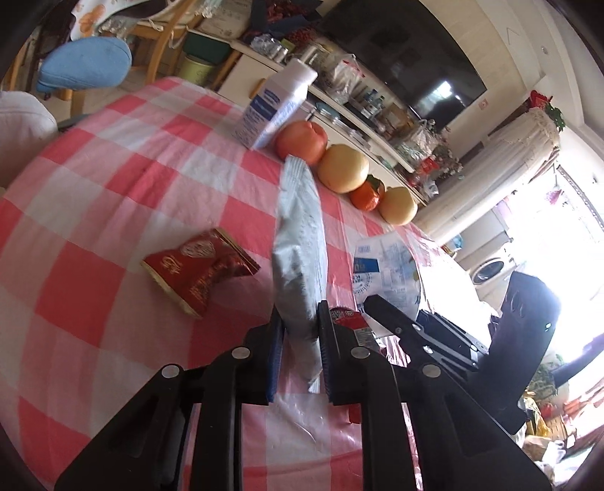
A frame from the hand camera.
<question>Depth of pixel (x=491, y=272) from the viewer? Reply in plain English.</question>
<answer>Looks like 205.0 cm.</answer>
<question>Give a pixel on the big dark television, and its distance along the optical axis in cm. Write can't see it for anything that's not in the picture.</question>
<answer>(x=408, y=64), 106.9 cm</answer>
